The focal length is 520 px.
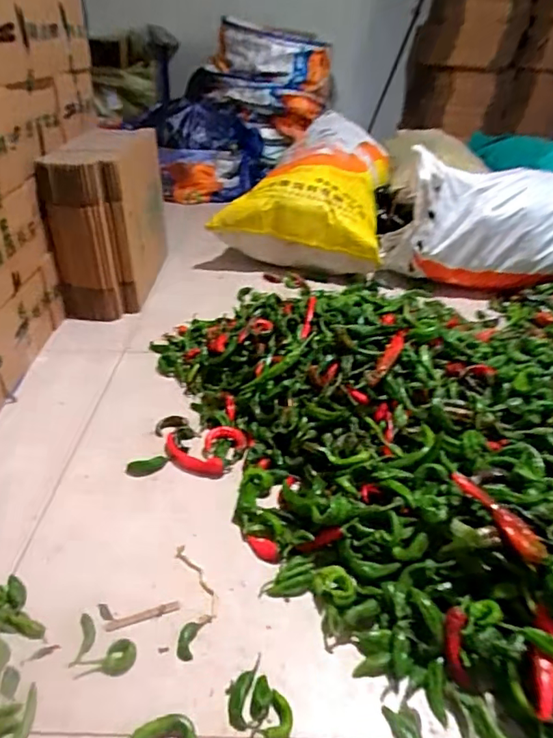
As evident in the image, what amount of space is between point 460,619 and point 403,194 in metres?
1.431

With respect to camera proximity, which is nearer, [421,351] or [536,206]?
[421,351]

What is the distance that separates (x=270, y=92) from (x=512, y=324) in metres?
1.950

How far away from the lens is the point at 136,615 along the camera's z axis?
674 millimetres

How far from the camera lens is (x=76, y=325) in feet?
4.507

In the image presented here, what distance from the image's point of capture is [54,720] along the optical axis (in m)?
0.567

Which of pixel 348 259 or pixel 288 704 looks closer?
pixel 288 704

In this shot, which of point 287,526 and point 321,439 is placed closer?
point 287,526

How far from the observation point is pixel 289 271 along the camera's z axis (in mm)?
1662

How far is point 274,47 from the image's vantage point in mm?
2489

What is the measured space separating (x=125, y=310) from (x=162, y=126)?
4.863ft

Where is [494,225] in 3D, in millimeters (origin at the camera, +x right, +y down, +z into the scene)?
(572, -376, 1364)

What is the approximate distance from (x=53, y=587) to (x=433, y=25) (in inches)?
103.56

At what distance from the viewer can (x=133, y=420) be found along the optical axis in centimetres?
102.7

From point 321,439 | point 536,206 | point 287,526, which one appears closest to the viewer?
point 287,526

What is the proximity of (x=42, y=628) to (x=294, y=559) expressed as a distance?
335 mm

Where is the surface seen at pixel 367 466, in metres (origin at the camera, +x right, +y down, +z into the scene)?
(0.142, 0.152, 0.808)

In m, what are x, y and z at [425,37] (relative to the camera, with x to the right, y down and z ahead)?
(0.686, -1.523, 2.391)

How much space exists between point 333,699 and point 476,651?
0.170 metres

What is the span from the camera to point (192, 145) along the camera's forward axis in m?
2.569

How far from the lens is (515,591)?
606 mm

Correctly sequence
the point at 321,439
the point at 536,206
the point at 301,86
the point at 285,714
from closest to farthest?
the point at 285,714
the point at 321,439
the point at 536,206
the point at 301,86

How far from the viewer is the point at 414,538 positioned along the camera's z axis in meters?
0.678
